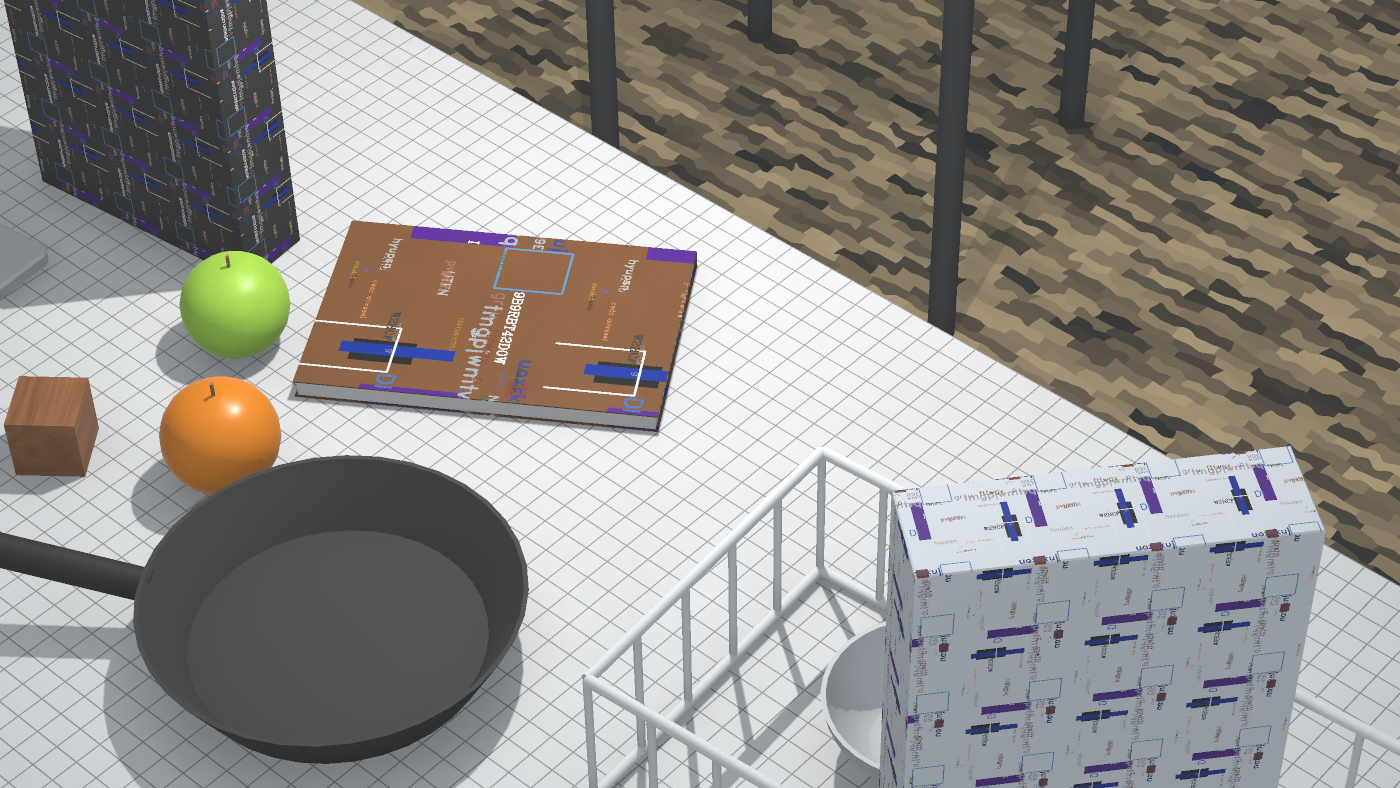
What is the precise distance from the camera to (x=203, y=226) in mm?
2074

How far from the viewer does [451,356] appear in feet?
6.573

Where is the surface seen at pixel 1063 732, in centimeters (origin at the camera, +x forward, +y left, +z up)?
(155.0, -19.0, -17.7)

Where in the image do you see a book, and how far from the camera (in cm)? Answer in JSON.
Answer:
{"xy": [499, 326], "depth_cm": 202.5}

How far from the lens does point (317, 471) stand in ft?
6.202

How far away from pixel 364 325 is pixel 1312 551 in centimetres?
77.6

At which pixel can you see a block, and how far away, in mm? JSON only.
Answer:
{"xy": [51, 426], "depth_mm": 1914}

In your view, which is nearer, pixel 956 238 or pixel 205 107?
pixel 205 107

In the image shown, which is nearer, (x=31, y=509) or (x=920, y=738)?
(x=920, y=738)

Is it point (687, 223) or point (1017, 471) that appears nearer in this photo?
point (1017, 471)

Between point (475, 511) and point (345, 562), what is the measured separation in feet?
0.299

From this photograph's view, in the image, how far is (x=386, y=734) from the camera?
172.4cm

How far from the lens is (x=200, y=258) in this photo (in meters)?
2.101

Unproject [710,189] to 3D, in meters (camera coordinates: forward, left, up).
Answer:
(3.210, -0.011, 0.221)

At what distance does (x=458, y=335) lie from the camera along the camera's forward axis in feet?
6.623

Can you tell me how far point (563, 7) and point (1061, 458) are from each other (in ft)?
5.370

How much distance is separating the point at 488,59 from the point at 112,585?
1.648 meters

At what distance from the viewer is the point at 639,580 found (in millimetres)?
1871

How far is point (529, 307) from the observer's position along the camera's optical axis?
2038 mm
